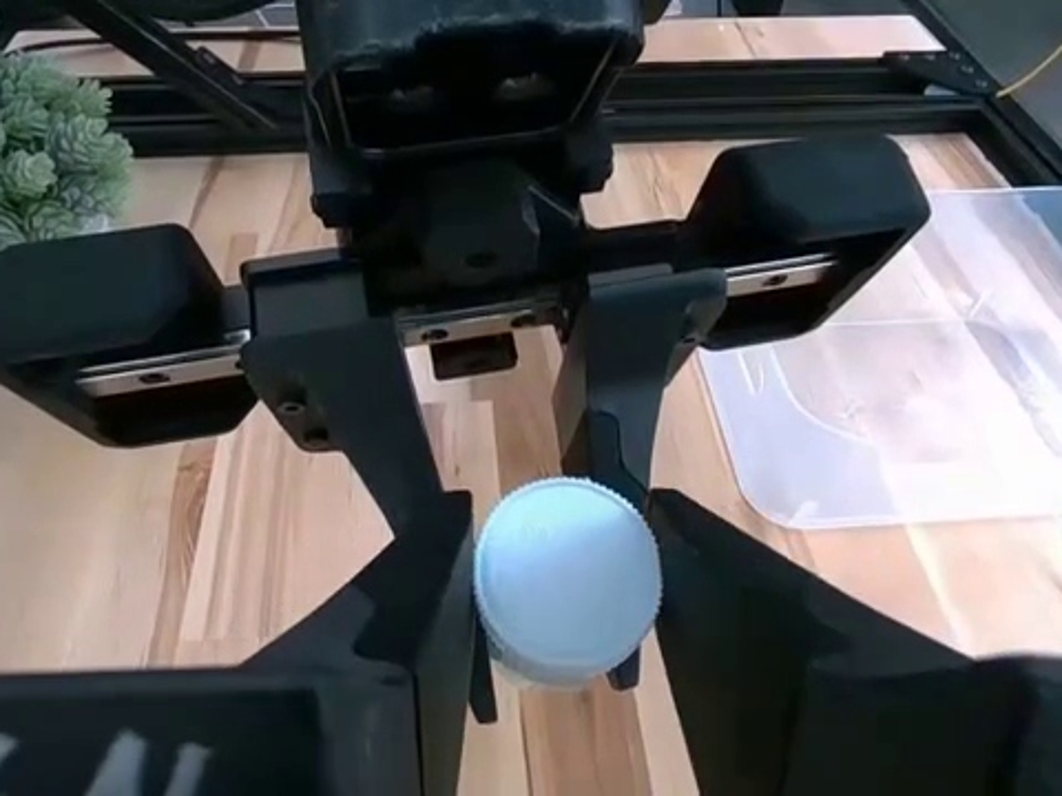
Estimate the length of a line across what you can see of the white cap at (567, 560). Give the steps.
Actual span ~ 2.6 cm
Endpoints: (567, 478), (567, 686)
Apparent span = 686 - 478 = 208 px
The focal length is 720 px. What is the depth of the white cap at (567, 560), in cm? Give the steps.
Distance from the camera = focal length * actual span / apparent span = 720 * 2.6 / 208 = 9.0 cm
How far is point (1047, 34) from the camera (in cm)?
241.8
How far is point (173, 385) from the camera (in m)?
0.151
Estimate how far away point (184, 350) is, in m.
0.135
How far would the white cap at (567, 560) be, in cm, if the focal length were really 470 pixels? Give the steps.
Distance from the camera = focal length * actual span / apparent span = 470 * 2.6 / 208 = 5.9 cm
